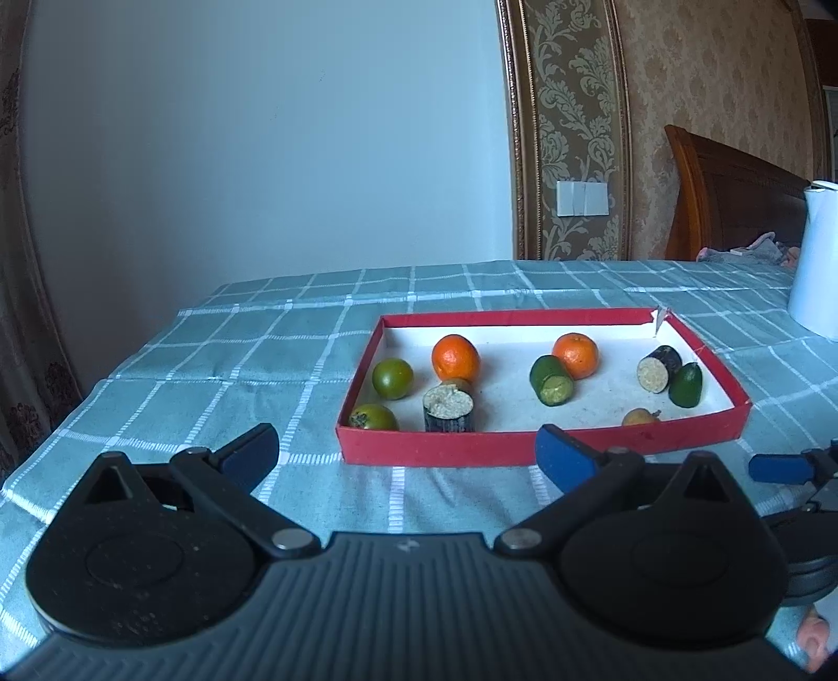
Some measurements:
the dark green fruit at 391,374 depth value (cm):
30.8
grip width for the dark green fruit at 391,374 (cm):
3.3
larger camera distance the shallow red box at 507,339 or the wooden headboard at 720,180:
wooden headboard
